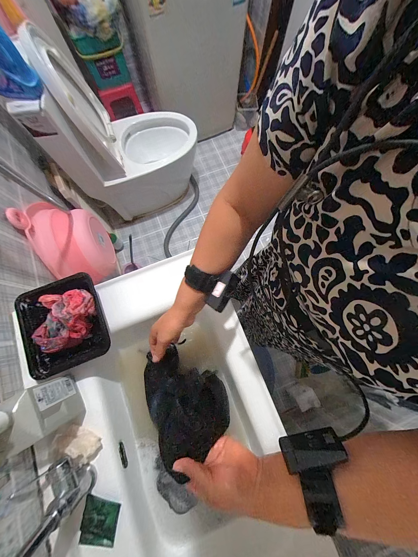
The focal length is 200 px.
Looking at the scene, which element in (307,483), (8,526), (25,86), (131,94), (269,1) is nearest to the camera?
(307,483)

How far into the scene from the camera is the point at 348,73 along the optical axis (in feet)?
0.441

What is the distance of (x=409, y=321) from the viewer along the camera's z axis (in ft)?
0.568

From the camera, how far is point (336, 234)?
198mm

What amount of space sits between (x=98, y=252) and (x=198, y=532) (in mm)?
890

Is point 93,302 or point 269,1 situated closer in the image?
point 93,302

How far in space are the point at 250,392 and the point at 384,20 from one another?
53.9cm

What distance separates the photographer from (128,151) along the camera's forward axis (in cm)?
128.0

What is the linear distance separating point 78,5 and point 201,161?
0.886m

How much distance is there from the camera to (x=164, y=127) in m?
1.187

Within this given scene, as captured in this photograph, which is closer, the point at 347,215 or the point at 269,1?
the point at 347,215

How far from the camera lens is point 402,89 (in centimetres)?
12.6

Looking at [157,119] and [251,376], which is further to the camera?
[157,119]

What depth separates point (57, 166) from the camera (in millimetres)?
935

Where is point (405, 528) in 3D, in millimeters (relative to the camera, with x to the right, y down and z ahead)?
(198, 252, 204)

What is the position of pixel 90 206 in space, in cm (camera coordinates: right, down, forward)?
(-68.3, -41.8, 116.6)

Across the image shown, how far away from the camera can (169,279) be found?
21.40 inches

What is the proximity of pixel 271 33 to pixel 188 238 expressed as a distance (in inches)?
51.66

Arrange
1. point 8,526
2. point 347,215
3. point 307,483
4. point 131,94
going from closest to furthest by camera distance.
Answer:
point 347,215 → point 307,483 → point 8,526 → point 131,94

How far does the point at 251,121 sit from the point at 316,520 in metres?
1.843

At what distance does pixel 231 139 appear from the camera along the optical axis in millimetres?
1524

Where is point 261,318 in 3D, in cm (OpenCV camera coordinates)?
(14.3, 10.9, 54.4)

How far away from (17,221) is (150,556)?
89.7cm
